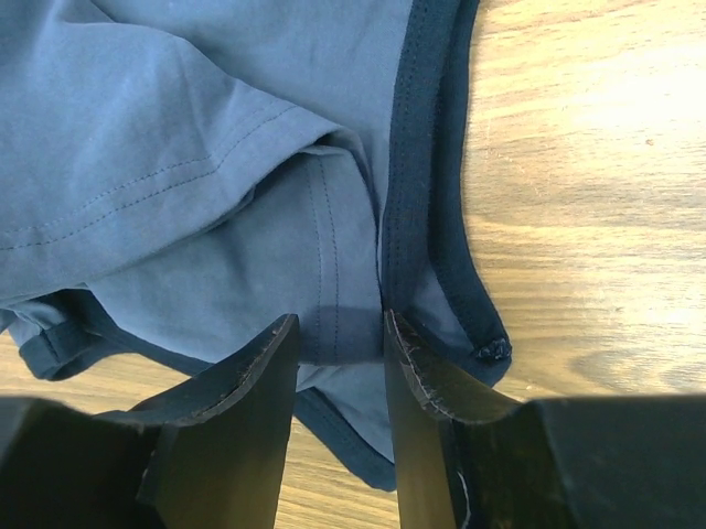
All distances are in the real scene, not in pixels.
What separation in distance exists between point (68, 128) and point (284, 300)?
98 millimetres

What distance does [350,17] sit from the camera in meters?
0.15

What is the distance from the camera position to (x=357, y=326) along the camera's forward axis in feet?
0.53

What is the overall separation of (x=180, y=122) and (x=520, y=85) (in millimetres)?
115

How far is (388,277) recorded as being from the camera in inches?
6.19

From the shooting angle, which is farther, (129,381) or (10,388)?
(10,388)

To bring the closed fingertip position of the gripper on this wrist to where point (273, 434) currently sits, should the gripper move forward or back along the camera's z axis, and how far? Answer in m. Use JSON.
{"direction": "back", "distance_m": 0.049}

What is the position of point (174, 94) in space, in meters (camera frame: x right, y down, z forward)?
(-0.062, -0.059, 0.148)

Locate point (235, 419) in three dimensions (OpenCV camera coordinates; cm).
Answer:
(-2.0, 2.5, 7.2)

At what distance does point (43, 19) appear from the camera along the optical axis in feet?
0.52

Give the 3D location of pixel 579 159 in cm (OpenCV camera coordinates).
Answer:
(7.3, -3.5, 14.1)

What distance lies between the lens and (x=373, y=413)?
0.601 feet

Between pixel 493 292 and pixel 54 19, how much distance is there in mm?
188

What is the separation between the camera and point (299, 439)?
210 mm

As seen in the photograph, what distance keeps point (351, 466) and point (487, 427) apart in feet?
0.52

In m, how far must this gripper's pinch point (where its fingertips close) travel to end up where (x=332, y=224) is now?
0.04

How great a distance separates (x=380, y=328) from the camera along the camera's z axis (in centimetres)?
16.4

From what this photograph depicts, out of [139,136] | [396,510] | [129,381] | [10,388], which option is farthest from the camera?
[10,388]

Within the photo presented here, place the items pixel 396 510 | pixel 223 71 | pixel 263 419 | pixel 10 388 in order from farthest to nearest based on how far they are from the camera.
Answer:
pixel 10 388
pixel 396 510
pixel 223 71
pixel 263 419

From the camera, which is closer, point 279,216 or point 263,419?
point 263,419

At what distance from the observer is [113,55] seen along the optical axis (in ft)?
0.50

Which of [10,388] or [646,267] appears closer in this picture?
[646,267]

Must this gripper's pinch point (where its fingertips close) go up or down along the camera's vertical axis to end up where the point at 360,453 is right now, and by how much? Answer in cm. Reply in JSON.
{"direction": "down", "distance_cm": 6.0}

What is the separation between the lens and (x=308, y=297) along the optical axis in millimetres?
164

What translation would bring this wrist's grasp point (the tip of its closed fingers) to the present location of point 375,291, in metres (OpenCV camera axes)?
(0.013, -0.010, 0.012)

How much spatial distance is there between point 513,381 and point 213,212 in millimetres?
128

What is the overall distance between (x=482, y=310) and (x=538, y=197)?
44mm
